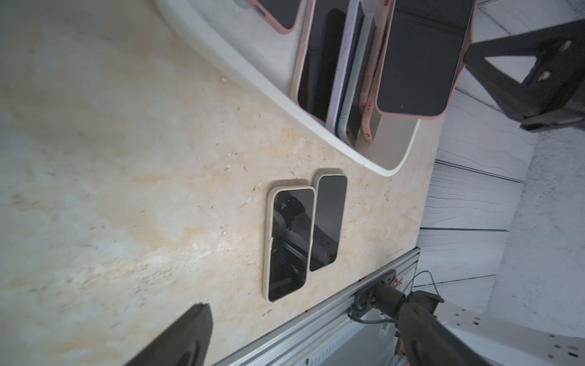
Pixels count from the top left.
### is the pink-cased phone located at (260, 13) left of the jaws
Reply YES or NO.
YES.

### What tool-frame translation puts the tip on the pink phone located at (279, 12)?
Estimate: 1.8 centimetres to the left, 14.3 centimetres up and 17.7 centimetres forward.

### Please find the distance between the white-edged phone located at (291, 205) and the gripper's fingertips.
17.4 centimetres.

### how far ahead along the gripper direction is the pink-cased phone located at (260, 13)
It's 16.9 centimetres.

### Looking at the wrist camera feed, what's the up/down separation between the pink-cased phone located at (260, 13) and the gripper's pointing line?
Approximately 14.0 centimetres up.

